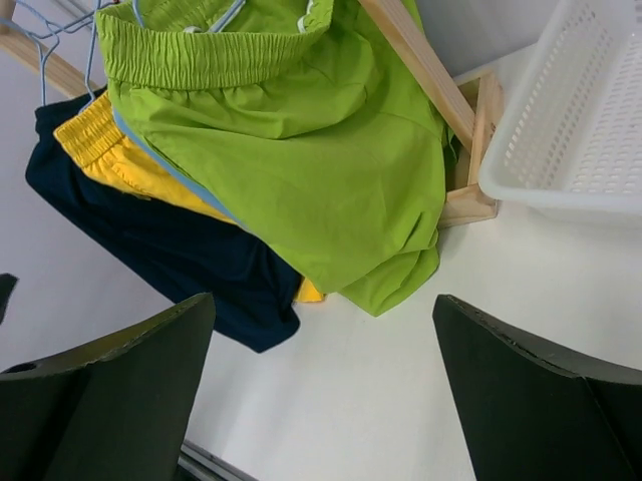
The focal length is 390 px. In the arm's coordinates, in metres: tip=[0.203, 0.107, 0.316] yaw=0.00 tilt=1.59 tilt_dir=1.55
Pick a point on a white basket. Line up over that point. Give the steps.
White basket: pixel (565, 152)
Spot straight below the gripper: (551, 433)
Offset right in the picture ~ 0.108 m
Offset up in the picture ~ 0.249 m
Picture right, in the arm's axes = (cos(yaw), sin(yaw)) = (cos(0.00), sin(0.00)) = (1.000, 0.000)
Picture up, in the arm's axes = (-sin(yaw), cos(yaw)) = (0.000, 1.000)
Move = offset right * picture right + offset up * picture up = 0.108 * (1.000, 0.000) + 0.249 * (0.000, 1.000) = (0.108, 0.249) m
New position = tip + move = (0.203, 0.107) + (0.108, 0.249) = (0.311, 0.356) m
Length of the move = sqrt(0.108**2 + 0.249**2) = 0.271 m
Lined up already (within 0.02 m)? 0.271 >= 0.02, so no
